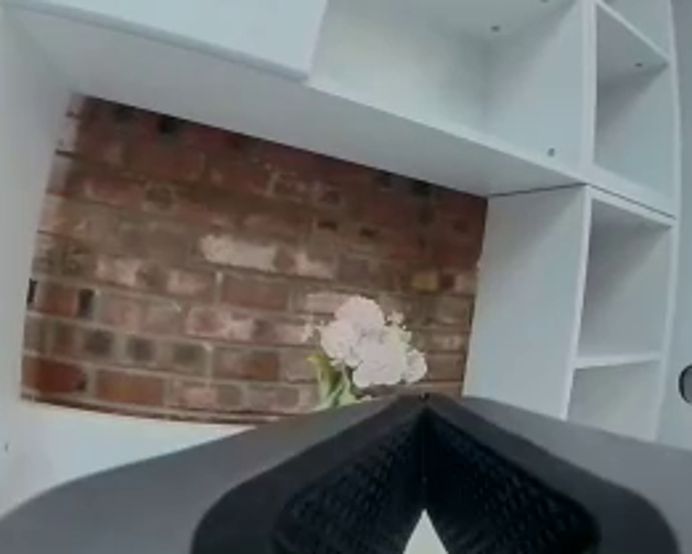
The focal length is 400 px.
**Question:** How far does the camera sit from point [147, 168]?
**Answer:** 58.1cm.

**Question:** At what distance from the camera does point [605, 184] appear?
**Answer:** 49.3cm.

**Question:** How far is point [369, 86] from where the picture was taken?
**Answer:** 60.1cm.

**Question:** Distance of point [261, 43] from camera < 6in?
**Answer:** No.

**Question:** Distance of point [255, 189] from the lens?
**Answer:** 63.8cm.

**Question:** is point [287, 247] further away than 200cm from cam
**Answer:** No.

